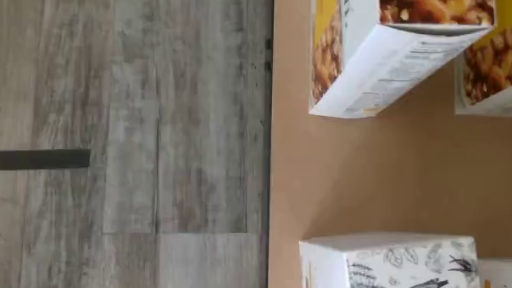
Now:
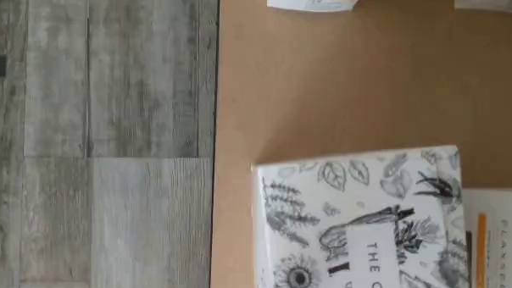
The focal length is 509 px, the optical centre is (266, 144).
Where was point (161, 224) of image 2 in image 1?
out of view
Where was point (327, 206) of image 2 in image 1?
[391, 279]
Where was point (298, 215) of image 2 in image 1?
[372, 285]
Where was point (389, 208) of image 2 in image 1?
[432, 280]
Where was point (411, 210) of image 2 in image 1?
[446, 281]
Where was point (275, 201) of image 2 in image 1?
[356, 275]
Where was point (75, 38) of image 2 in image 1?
[147, 135]
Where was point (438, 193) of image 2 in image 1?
[463, 269]
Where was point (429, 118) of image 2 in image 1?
[440, 201]
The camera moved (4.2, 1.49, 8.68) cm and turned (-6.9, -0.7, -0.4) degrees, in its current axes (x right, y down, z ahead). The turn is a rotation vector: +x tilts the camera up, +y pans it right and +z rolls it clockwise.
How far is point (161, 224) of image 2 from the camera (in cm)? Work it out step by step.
In image 1: out of view, so can't triangulate
Estimated depth ≈ 40.7 cm
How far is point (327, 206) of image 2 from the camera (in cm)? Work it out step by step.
In image 1: (391, 279)
Lens distortion: small
Corrected for the turn = (391, 279) rotated by (6.9, 0.7, 0.4) degrees = (394, 216)
Shift in x = 394 − 327 = 67 px
Pixels from centre = 394 − 266 = 128 px
Depth = (focal length × move right − pixels from centre × move ahead) / shift = (509 × 4.2 − 128 × 8.68) / 67 = (2137.8 − 1111.04) / 67 = 1026.76 / 67 = 15.3 cm
